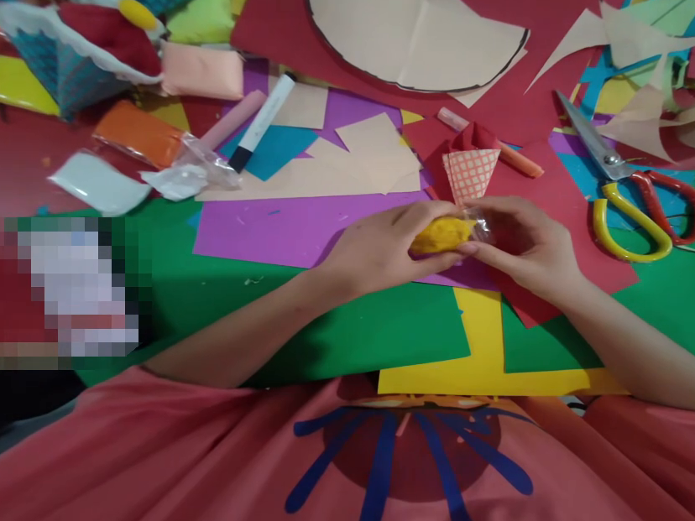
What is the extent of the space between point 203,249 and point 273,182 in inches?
4.25

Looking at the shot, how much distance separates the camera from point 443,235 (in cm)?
18.8

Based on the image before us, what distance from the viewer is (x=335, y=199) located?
0.265m

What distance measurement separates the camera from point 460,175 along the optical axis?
0.672 feet

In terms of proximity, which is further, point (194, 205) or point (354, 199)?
point (194, 205)

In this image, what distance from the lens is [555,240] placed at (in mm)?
151

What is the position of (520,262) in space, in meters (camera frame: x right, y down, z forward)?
(0.123, 0.002, 0.167)

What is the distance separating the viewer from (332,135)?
0.261m

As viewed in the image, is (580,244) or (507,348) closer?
(580,244)

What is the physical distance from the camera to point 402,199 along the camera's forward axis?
9.76 inches

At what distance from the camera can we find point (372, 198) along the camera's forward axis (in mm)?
256

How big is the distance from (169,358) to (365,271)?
0.190 metres

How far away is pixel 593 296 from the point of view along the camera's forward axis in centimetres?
16.5

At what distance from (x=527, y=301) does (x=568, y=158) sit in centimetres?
18.9

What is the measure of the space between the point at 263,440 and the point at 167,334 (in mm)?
173

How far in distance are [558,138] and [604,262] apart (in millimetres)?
169

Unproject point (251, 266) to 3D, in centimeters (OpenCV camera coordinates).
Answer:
(-8.6, 0.7, 29.0)

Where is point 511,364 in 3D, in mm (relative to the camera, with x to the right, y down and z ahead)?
(166, 142, 240)

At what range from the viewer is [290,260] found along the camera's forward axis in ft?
0.913

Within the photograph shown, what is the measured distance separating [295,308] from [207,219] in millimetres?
153
